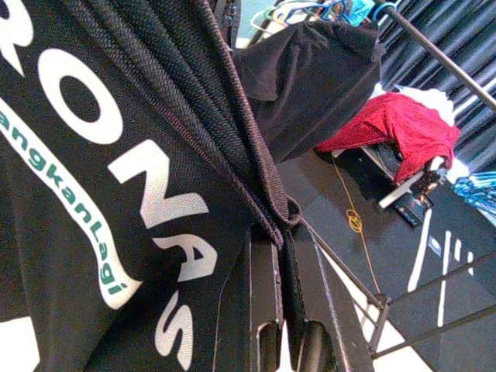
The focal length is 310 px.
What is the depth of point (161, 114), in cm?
8.6
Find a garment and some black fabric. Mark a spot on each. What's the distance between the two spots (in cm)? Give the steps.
Garment: pixel (308, 77), depth ≈ 80.7 cm
Black fabric: pixel (80, 191), depth ≈ 15.8 cm
Difference in the image plane ≈ 37.2 cm
Depth difference = 80.7 - 15.8 = 64.9 cm
Total distance = √(difference in the image plane² + depth difference²) = √(37.2² + 64.9²) = 74.8 cm
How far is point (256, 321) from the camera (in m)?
0.066
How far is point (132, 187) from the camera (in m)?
0.136
